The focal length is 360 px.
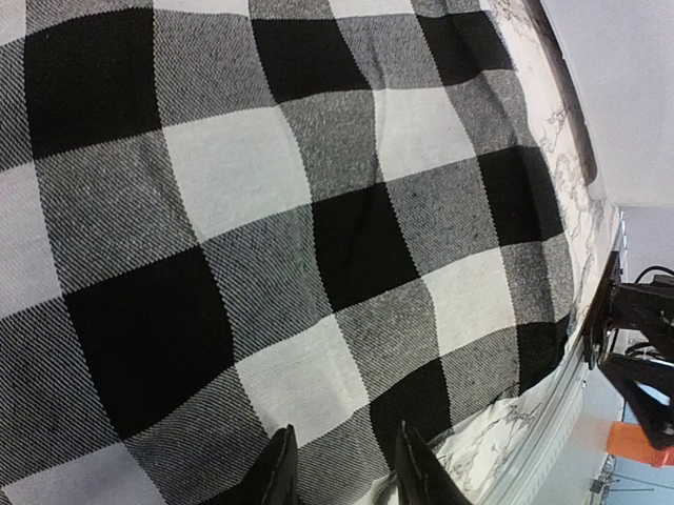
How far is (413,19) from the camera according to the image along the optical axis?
13.7 cm

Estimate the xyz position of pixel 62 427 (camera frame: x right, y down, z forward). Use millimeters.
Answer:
(-73, 44, 65)

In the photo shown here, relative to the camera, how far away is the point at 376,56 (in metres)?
0.133

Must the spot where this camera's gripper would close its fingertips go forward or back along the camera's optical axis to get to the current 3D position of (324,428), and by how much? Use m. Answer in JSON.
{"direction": "forward", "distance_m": 0.024}

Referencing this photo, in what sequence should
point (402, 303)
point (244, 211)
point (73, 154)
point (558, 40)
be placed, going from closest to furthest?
point (73, 154) < point (244, 211) < point (402, 303) < point (558, 40)

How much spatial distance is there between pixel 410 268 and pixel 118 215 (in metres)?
0.106

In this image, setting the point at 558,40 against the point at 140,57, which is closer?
the point at 140,57

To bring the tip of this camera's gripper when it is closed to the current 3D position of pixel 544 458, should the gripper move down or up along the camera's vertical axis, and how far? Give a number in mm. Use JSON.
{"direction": "down", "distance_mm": 152}

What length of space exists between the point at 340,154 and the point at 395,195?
29 millimetres

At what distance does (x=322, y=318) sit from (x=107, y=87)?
101 millimetres

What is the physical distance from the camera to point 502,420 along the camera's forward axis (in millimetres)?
217

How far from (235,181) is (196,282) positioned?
0.032 metres

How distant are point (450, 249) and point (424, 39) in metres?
0.102

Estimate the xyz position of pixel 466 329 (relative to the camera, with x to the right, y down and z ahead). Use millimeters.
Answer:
(56, 32, 155)

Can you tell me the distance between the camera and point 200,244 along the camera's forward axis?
9.5 centimetres

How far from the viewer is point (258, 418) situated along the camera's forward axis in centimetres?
10.4

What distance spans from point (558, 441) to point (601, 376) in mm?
181

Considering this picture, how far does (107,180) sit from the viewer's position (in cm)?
8.0

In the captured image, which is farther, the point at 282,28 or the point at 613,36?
the point at 613,36

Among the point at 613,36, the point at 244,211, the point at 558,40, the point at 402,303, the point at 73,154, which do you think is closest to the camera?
the point at 73,154

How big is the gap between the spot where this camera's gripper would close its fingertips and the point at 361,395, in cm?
3.4

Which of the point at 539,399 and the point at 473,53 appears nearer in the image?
the point at 473,53

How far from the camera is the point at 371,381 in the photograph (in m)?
0.129

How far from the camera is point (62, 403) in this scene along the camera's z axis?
0.217ft

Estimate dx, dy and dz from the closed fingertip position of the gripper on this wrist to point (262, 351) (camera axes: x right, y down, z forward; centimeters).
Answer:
(-2.6, -2.4, 1.3)

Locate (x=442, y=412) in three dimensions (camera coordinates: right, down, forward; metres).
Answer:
(0.046, 0.072, 0.152)

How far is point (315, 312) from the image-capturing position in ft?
0.388
